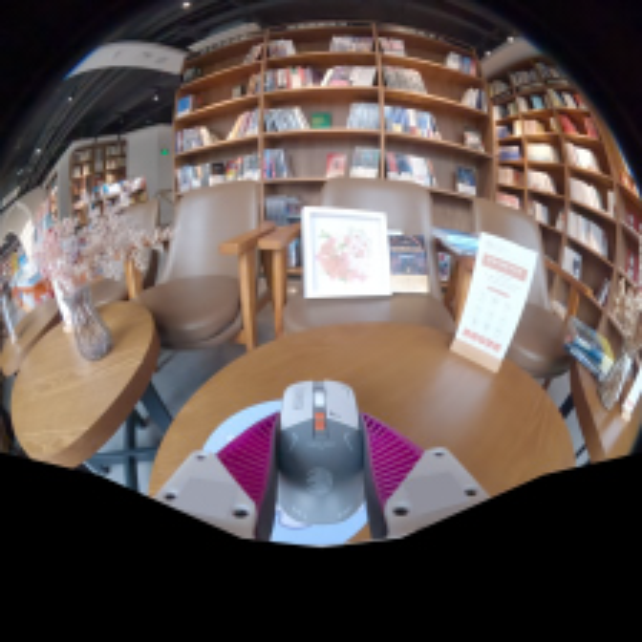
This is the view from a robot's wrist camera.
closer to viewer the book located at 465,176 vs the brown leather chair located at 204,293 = brown leather chair
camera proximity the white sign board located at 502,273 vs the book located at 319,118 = white sign board
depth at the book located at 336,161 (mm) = 1679
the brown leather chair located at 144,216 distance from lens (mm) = 1000
